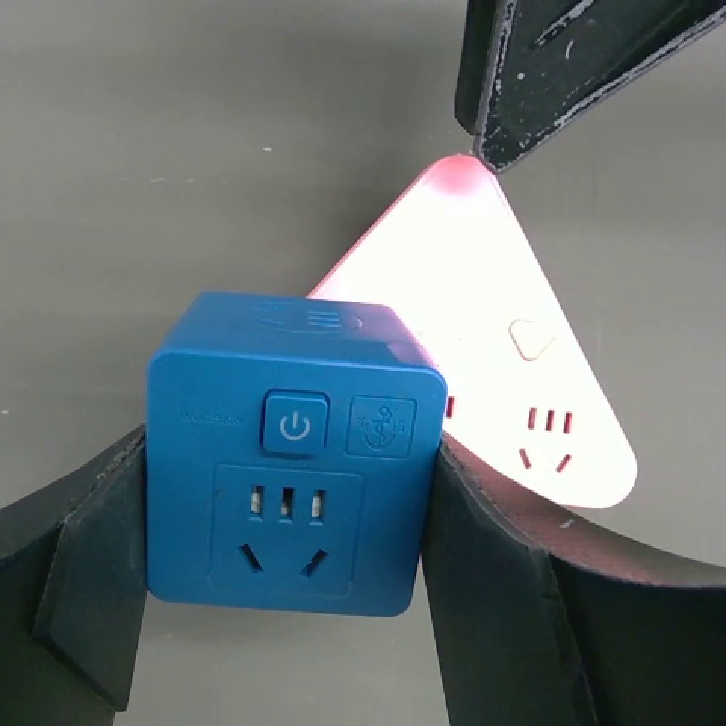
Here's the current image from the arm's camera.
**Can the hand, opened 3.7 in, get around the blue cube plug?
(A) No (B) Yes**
(B)

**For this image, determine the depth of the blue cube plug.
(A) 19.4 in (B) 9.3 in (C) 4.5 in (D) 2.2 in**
(C)

